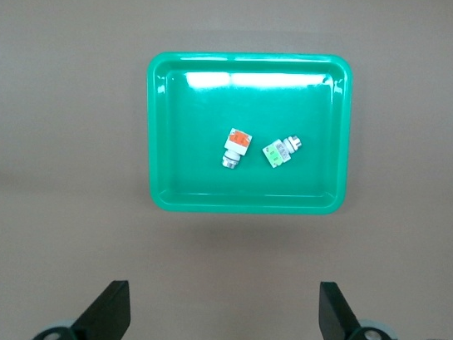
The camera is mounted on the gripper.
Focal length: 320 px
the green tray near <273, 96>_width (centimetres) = 33.2
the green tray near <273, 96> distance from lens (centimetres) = 54.9
